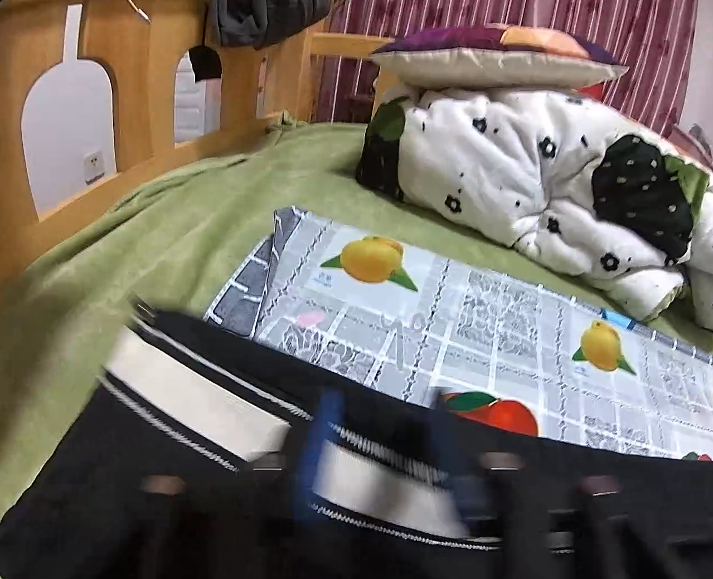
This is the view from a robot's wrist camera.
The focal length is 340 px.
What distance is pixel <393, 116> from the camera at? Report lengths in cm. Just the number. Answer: 45.9
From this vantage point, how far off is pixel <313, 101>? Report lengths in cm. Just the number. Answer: 81.2
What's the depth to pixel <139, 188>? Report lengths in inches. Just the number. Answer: 15.3
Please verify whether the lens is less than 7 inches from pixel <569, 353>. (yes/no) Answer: no
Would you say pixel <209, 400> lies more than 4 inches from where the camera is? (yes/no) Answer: yes
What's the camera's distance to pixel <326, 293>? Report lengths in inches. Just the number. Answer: 11.4
